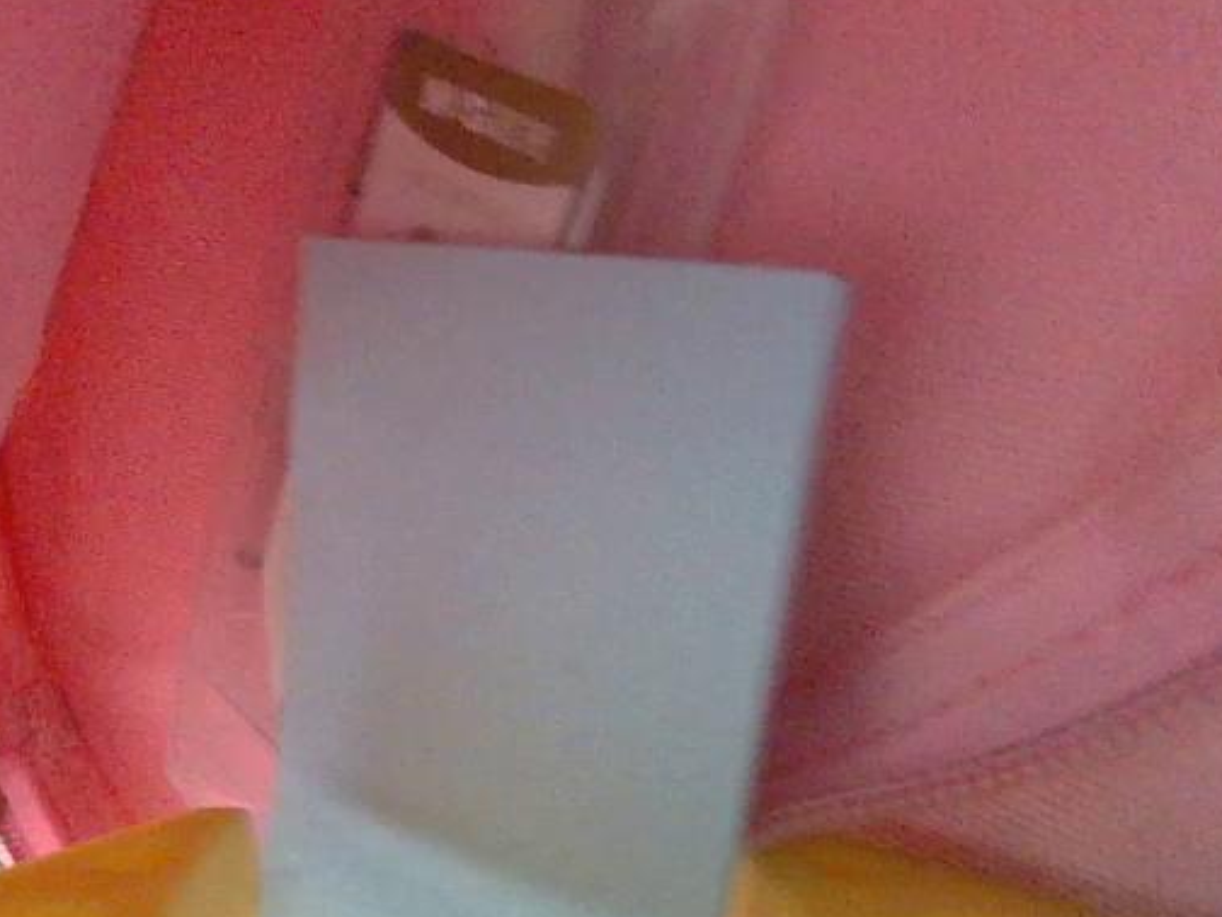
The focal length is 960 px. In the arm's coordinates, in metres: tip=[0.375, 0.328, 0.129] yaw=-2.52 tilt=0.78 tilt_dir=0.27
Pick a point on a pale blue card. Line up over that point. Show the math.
Pale blue card: pixel (551, 636)
Where the gripper would land: (486, 855)
Gap right in the image: about 0.009 m
Gap up in the image: about 0.024 m
Image right, in the arm's axes = (cos(yaw), sin(yaw)) = (cos(-2.52), sin(-2.52)) = (-0.813, -0.582)
Image up, in the arm's axes = (-sin(yaw), cos(yaw)) = (0.582, -0.813)
Move = gap right * image right + gap up * image up = 0.009 * (-0.813, -0.582) + 0.024 * (0.582, -0.813) = (0.007, -0.025) m
New position = tip + move = (0.375, 0.328) + (0.007, -0.025) = (0.382, 0.303) m
Length of the move = sqrt(0.007^2 + (-0.025)^2) = 0.026 m
Lined up before the move (within 0.02 m)? 0.026 >= 0.02, so no
